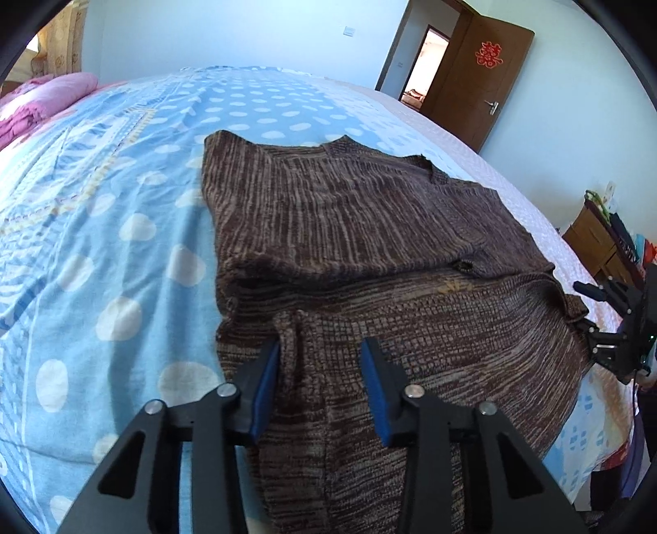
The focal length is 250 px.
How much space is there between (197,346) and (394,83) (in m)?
4.61

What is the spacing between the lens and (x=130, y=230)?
0.13 meters

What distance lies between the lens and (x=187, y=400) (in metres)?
0.09

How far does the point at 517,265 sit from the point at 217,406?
29.7cm

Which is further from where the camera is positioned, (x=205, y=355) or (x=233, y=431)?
(x=205, y=355)

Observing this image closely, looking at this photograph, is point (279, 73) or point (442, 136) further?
point (279, 73)

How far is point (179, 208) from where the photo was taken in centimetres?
16.1

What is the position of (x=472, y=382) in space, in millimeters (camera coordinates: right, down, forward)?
(93, 62, 125)

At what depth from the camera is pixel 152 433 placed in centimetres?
5.2

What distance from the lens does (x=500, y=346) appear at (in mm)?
144

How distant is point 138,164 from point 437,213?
30.5 cm

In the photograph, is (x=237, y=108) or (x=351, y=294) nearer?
(x=351, y=294)

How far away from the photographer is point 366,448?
0.10 m

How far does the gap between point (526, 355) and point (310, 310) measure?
17.9cm

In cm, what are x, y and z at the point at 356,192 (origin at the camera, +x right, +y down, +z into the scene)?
(3.2, -7.9, 21.5)

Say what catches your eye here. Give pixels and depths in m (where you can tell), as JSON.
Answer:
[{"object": "sweater", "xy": [369, 255], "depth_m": 0.162}, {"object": "brown wooden door", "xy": [472, 78]}, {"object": "blue polka-dot bedspread", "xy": [102, 230]}]

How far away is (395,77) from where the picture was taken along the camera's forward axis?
2.98m

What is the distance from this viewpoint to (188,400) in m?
0.09
